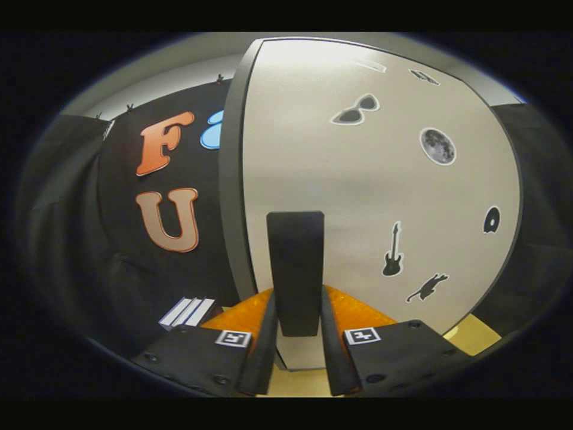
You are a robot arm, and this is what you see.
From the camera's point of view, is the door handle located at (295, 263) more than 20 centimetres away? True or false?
false
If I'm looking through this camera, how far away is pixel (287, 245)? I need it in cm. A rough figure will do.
roughly 12 centimetres
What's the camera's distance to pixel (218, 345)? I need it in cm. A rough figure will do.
roughly 6 centimetres
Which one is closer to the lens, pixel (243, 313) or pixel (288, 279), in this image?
pixel (243, 313)
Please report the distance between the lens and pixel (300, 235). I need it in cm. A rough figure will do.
roughly 12 centimetres
